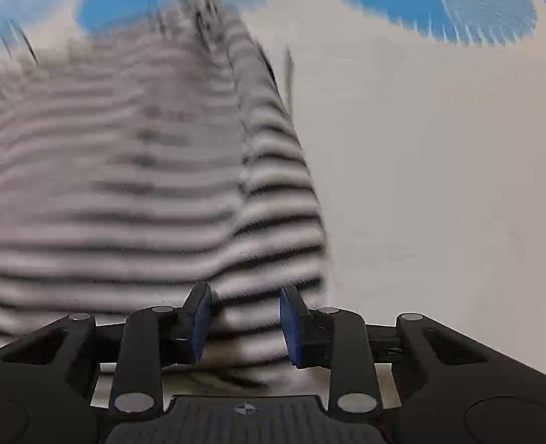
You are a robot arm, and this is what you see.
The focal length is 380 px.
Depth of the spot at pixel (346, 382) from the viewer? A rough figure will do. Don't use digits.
Seven centimetres.
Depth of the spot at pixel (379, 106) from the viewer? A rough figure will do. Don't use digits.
Twenty-six centimetres.
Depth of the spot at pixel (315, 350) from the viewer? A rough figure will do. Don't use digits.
Nine centimetres.
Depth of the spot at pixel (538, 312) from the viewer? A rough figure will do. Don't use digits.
Eighteen centimetres.
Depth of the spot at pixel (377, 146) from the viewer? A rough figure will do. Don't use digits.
Twenty-four centimetres.
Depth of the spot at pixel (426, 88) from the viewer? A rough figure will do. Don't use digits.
Twenty-six centimetres.
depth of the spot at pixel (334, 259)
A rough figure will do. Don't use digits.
Twenty-one centimetres.
